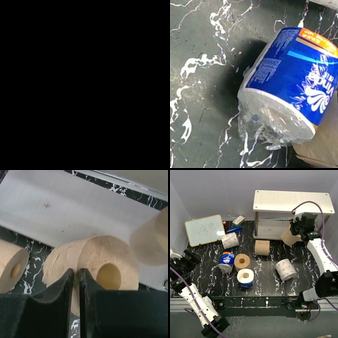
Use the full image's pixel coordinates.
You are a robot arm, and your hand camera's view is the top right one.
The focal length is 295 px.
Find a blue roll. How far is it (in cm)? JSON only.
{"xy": [295, 85], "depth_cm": 32.6}
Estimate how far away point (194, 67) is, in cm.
36.6
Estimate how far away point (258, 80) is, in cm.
33.9
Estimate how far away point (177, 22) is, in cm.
36.2
